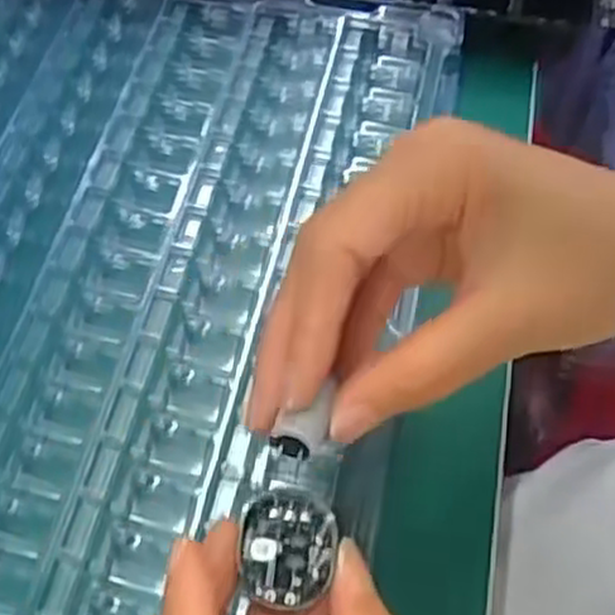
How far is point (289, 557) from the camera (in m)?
0.217
